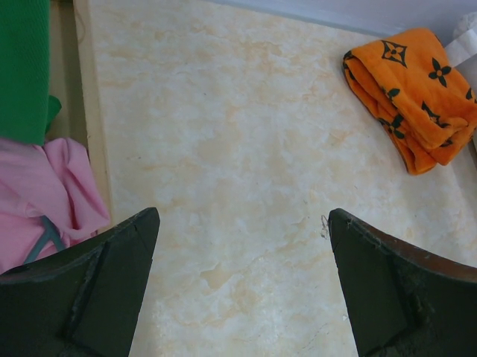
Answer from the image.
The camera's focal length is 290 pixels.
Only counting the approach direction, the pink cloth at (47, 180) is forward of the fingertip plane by 0.09 m.
